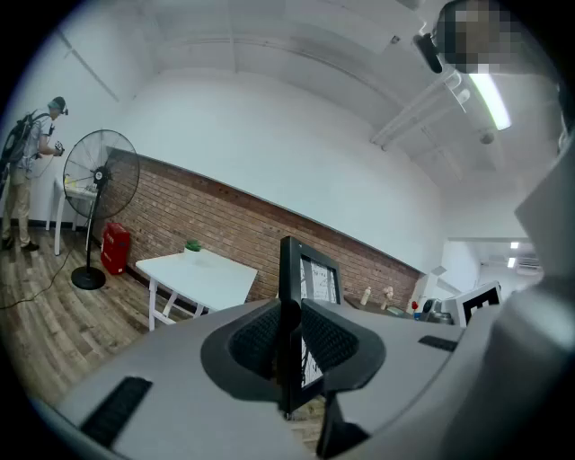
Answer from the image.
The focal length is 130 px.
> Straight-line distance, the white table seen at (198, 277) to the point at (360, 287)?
6 feet
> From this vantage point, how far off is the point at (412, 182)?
5 feet
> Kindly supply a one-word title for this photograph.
Workspace
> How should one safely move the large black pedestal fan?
One should switch it off and unplug it, then hold it by its pole while keeping fingers away from the blades.
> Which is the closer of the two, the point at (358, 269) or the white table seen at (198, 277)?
The white table seen at (198, 277)
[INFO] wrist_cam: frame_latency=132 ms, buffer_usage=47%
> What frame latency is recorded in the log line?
The recorded frame latency is 132 ms.
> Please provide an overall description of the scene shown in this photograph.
The photograph shows a wide-angle view of a large indoor room with high white walls, a band of exposed brick and a wood-look floor. A person stands on the left near a large black pedestal fan and a red case, and a white table stands against the brick. Dark gripper jaws and a black-framed panel occupy the foreground.
